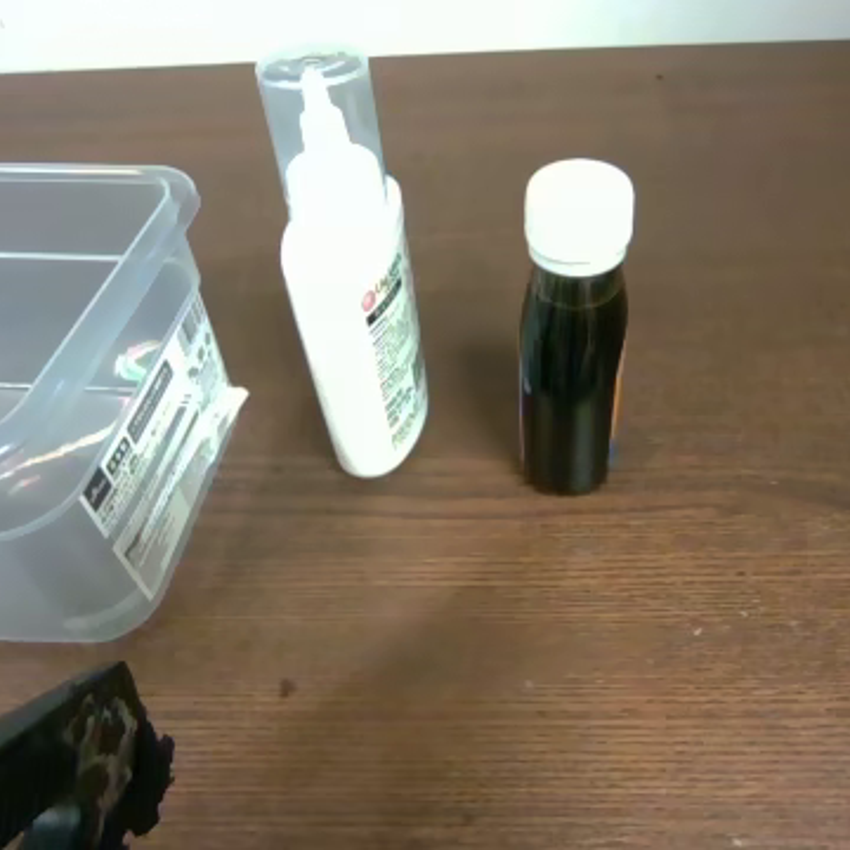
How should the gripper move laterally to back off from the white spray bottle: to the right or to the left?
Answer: Right.
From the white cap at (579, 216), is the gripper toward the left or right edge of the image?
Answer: Left.
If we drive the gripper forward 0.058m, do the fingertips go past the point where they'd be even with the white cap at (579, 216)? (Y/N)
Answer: N.
